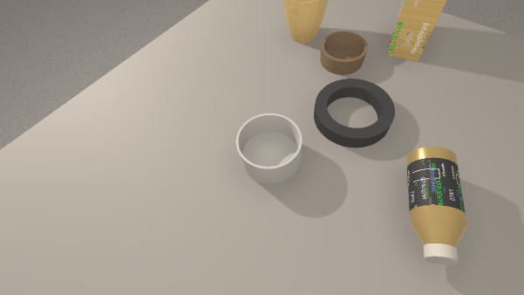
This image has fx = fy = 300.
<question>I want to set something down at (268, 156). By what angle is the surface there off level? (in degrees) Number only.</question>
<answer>0</answer>
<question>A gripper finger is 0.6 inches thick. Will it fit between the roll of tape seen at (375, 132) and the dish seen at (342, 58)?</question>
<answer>Yes.</answer>
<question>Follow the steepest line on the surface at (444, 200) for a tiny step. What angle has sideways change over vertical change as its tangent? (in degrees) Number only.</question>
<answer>87</answer>
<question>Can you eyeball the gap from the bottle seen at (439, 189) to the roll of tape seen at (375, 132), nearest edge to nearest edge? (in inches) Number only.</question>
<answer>1.7</answer>
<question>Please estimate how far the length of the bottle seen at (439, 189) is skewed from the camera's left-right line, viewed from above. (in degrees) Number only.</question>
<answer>79</answer>
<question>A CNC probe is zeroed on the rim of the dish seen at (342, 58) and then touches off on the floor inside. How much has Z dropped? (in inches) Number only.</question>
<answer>1.0</answer>
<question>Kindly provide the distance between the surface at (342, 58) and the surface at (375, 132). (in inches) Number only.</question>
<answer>6.7</answer>
